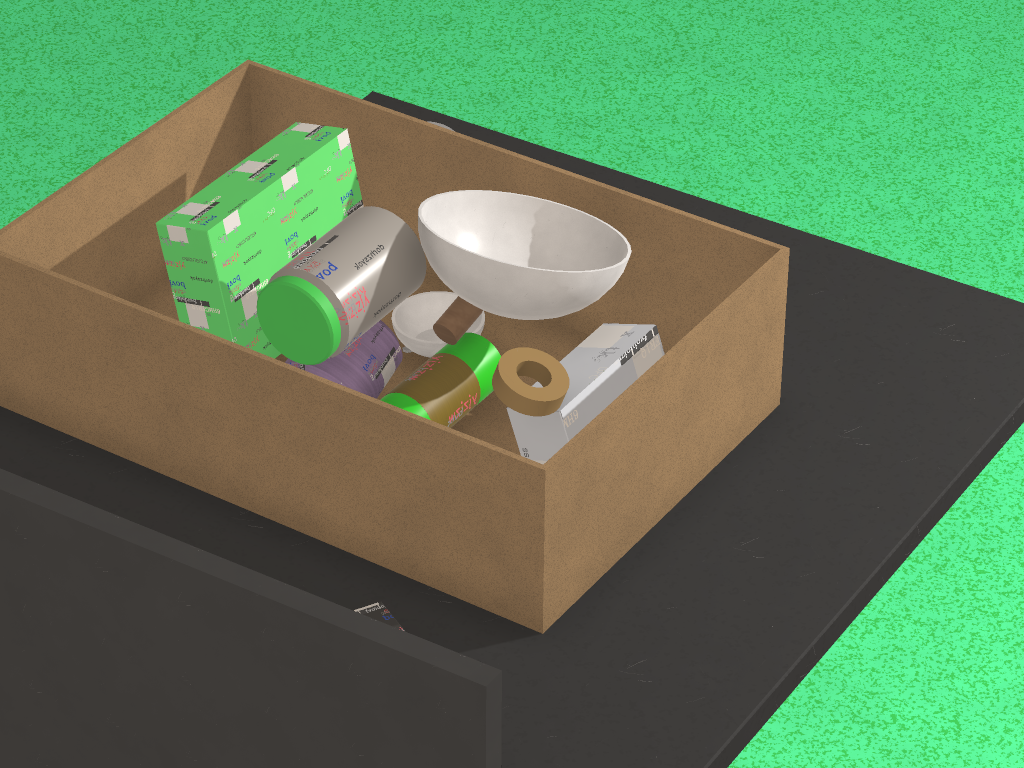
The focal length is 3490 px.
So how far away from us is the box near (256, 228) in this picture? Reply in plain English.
From the viewpoint of this photo, the box near (256, 228) is 3.17m away.
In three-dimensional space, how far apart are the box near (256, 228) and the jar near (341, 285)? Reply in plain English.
The straight-line distance between the box near (256, 228) and the jar near (341, 285) is 0.19m.
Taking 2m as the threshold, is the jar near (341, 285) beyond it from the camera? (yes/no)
yes
